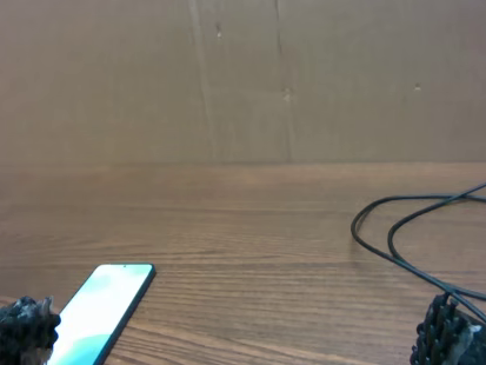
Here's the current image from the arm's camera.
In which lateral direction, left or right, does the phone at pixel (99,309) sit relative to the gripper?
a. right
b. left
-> b. left
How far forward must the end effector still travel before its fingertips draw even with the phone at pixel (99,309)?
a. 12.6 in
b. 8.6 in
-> b. 8.6 in
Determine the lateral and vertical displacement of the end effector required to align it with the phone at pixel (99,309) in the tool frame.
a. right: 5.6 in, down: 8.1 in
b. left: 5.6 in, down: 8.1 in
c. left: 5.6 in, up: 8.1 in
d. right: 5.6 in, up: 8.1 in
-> b. left: 5.6 in, down: 8.1 in
